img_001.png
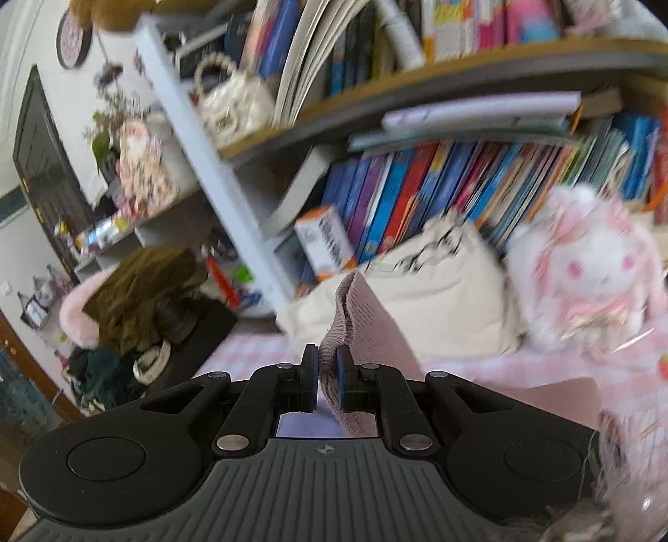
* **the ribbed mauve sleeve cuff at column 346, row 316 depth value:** 5.8 in
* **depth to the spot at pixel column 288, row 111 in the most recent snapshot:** 11.3 in
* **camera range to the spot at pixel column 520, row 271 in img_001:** 10.8 in
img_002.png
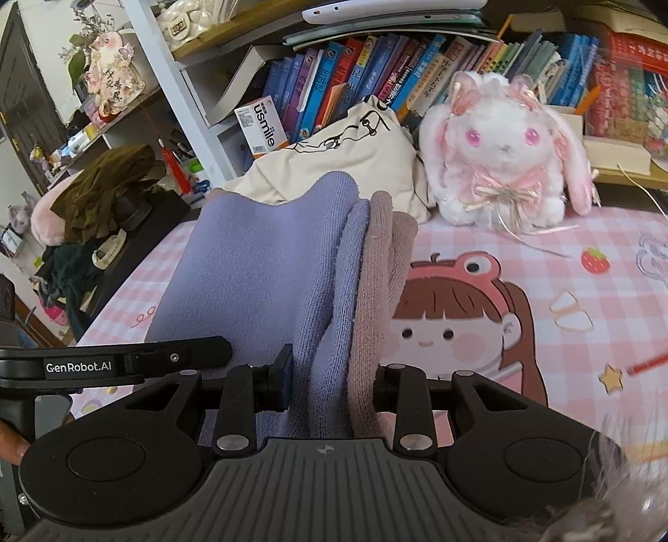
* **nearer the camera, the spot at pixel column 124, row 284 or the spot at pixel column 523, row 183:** the spot at pixel column 523, row 183
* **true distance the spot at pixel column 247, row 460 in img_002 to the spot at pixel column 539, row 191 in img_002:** 13.6 in
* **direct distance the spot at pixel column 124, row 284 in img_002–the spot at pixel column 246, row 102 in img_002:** 16.3 in
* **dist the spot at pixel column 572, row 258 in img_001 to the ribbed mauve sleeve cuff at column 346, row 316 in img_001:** 9.2 in
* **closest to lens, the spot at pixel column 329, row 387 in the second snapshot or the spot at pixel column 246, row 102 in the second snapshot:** the spot at pixel column 329, row 387 in the second snapshot
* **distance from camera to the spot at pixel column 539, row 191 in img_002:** 10.3 in
